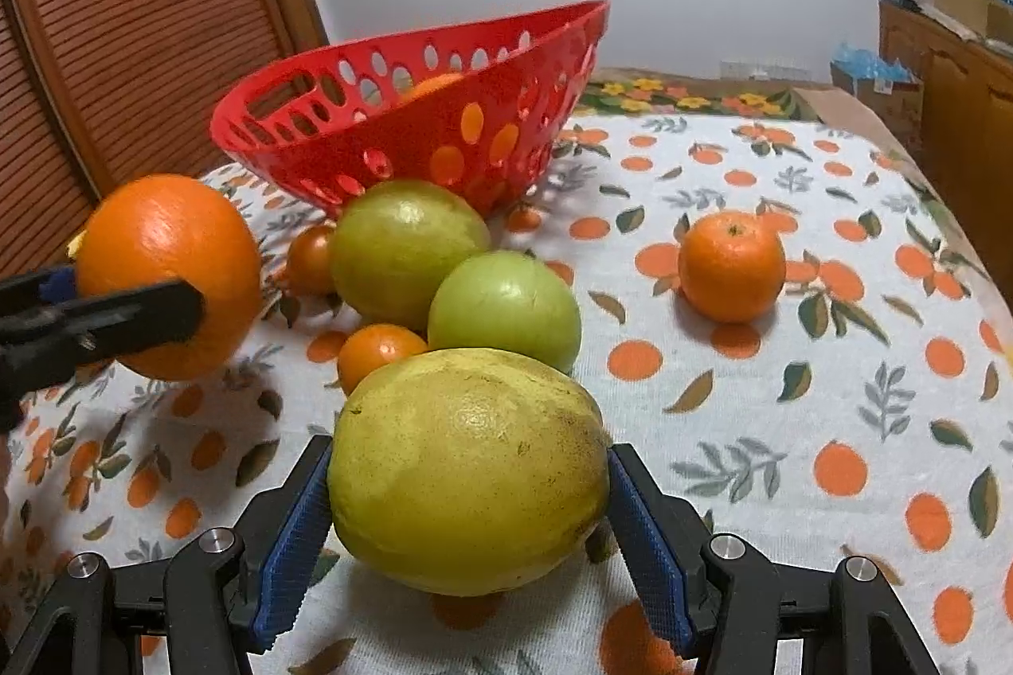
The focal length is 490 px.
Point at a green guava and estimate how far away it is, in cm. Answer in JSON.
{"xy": [405, 252], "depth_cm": 17.7}
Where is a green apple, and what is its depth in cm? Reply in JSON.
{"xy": [505, 308], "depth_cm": 14.8}
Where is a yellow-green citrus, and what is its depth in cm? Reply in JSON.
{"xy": [469, 471], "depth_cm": 8.7}
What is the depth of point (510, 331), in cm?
14.6
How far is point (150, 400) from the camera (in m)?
0.223
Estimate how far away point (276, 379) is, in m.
0.214
